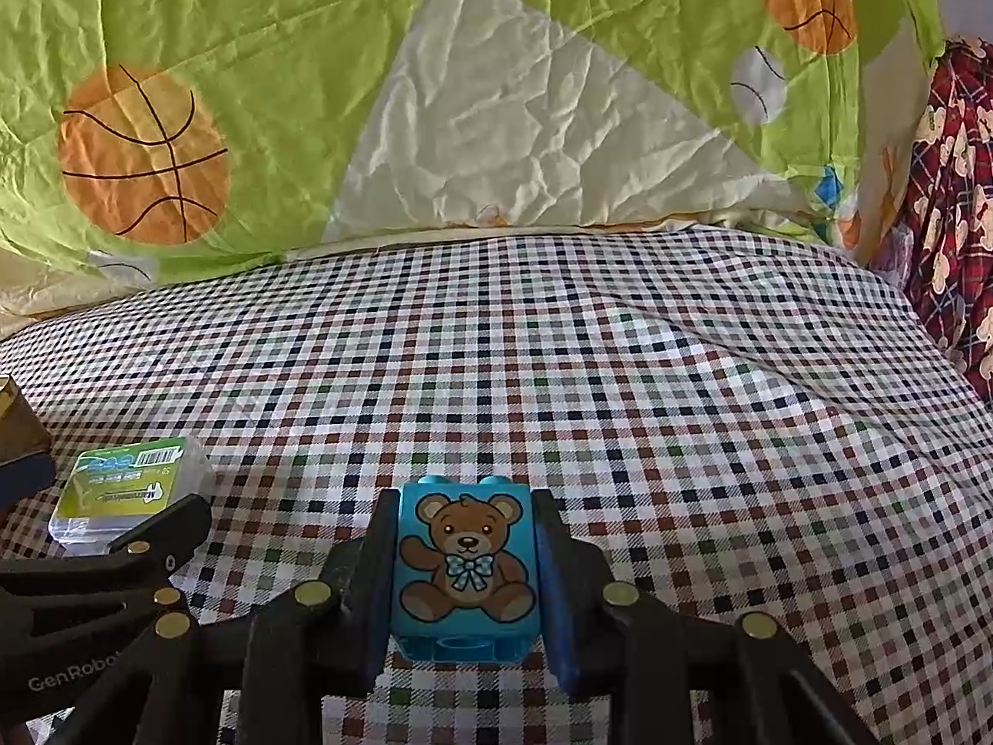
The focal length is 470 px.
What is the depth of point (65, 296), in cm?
33.9
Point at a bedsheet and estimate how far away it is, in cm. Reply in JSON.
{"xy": [731, 408], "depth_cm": 20.0}
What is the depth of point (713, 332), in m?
0.245
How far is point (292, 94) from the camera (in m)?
0.257
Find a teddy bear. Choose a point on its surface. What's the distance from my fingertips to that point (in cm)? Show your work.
Where the fingertips would meet: at (465, 511), depth ≈ 12.9 cm
Teddy bear: at (471, 568), depth ≈ 9.5 cm
Forward = object depth − fingertip depth = 9.5 − 12.9 = -3.4 cm
Right of the fingertips ≈ 0.1 cm
Down from the fingertips ≈ 0.3 cm
Straight-line distance = √(forward² + right² + down²) = √((-3.4)² + 0.1² + 0.3²) = 3.4 cm
